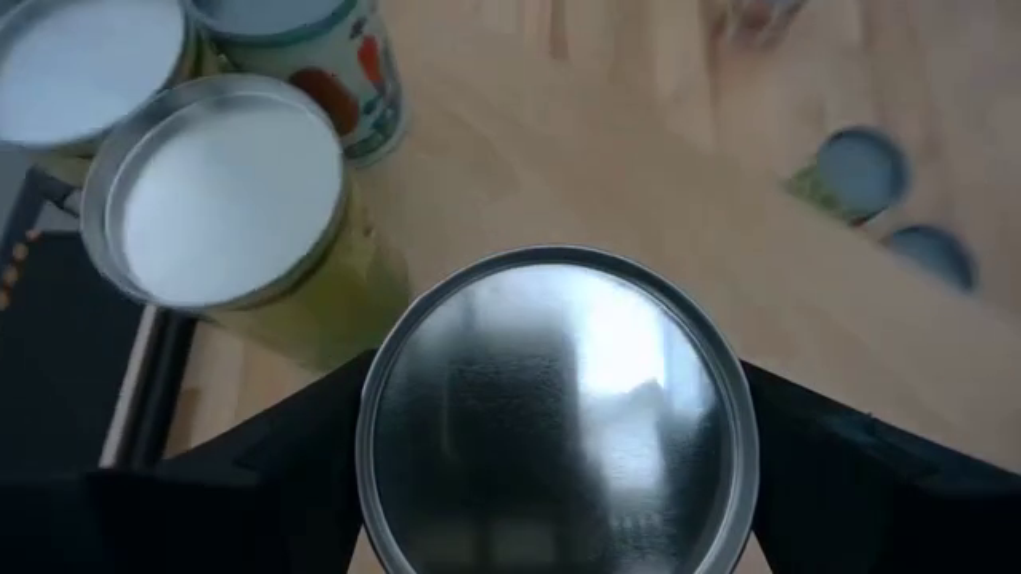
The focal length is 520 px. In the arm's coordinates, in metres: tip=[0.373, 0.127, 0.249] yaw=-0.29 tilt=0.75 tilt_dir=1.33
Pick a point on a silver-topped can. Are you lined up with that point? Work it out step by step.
Silver-topped can: pixel (555, 418)
Spot straight below the gripper: (561, 382)
Error right in the picture ≈ -0.002 m
Error up in the picture ≈ -0.012 m
Picture right, in the arm's axes = (cos(yaw), sin(yaw)) = (cos(-0.29), sin(-0.29)) = (0.958, -0.286)
Picture up, in the arm's axes = (-sin(yaw), cos(yaw)) = (0.286, 0.958)
Move = error right · picture right + error up · picture up = -0.002 · (0.958, -0.286) + (-0.012) · (0.286, 0.958) = (-0.005, -0.011) m
New position = tip + move = (0.373, 0.127) + (-0.005, -0.011) = (0.368, 0.116) m
Distance to move = √((-0.005)² + (-0.011)²) = 0.012 m
Lined up (within 0.02 m)? 0.012 < 0.02, so yes
